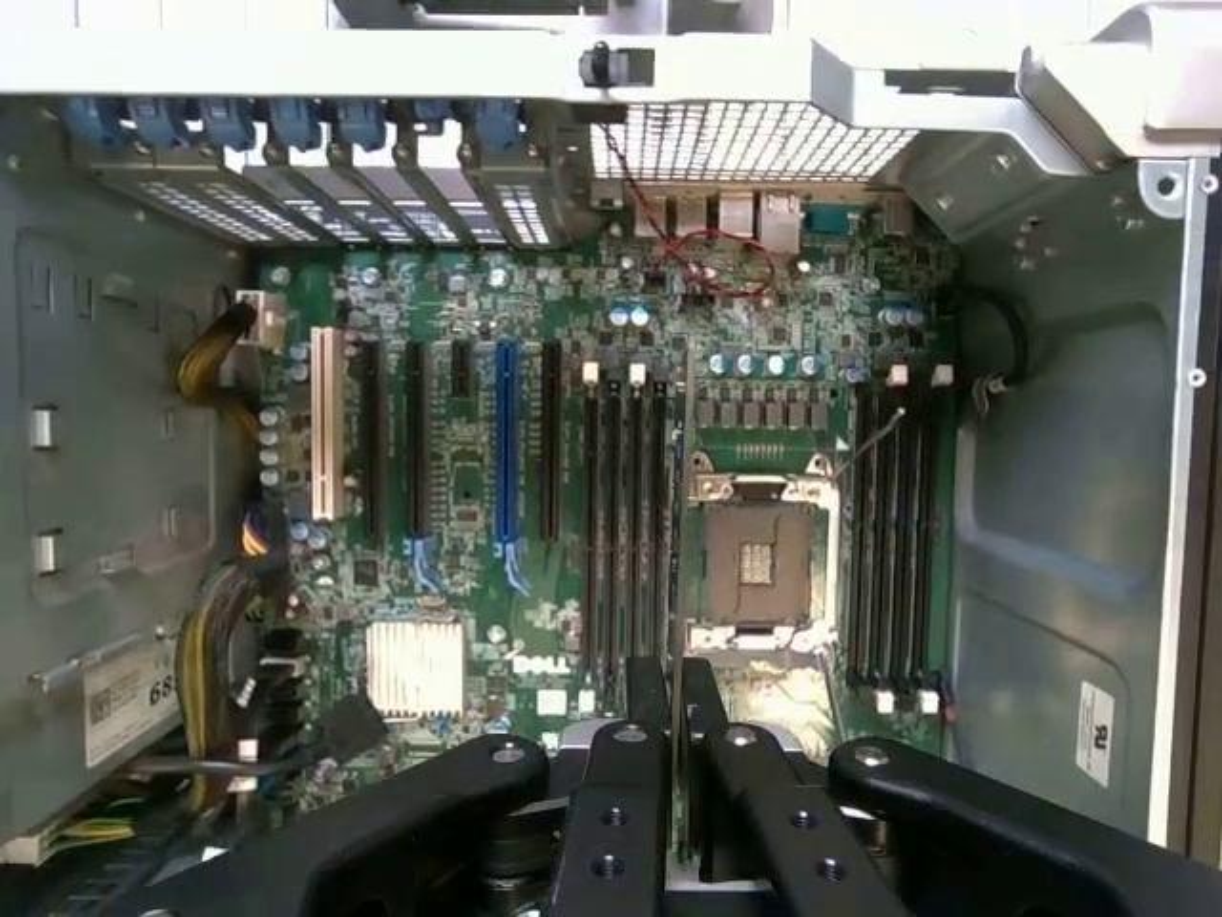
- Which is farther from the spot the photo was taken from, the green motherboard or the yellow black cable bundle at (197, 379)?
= green motherboard
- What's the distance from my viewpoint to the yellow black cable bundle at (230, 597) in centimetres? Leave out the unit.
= 27.3
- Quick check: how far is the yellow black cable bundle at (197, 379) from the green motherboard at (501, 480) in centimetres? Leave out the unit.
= 12.8
